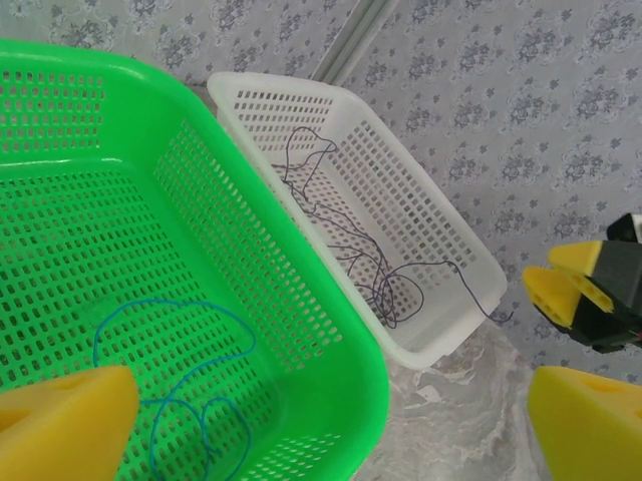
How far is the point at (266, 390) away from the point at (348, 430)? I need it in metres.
0.098m
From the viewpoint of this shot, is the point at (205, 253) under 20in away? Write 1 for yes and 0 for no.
1
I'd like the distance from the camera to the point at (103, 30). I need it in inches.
16.9in
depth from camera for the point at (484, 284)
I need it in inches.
18.9in
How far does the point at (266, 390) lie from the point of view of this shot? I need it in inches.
13.1in
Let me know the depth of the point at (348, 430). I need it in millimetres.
261mm
